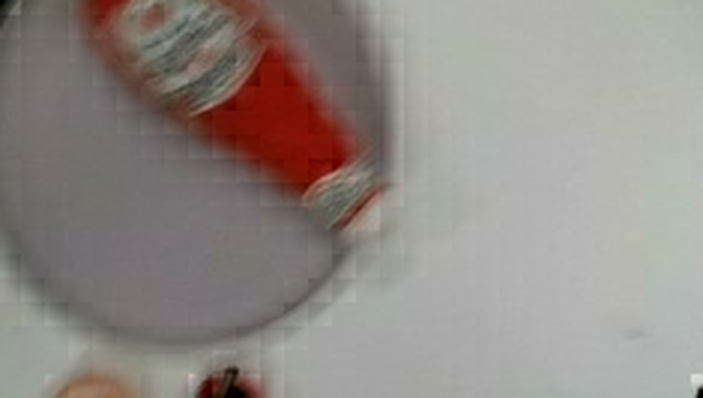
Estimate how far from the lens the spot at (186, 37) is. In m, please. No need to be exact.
0.51 m
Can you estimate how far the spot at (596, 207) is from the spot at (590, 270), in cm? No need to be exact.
4 cm
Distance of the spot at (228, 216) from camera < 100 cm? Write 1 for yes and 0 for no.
1
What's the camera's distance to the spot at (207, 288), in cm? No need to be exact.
52 cm
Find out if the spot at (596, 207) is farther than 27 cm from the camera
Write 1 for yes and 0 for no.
1
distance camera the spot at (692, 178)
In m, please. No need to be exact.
0.57 m
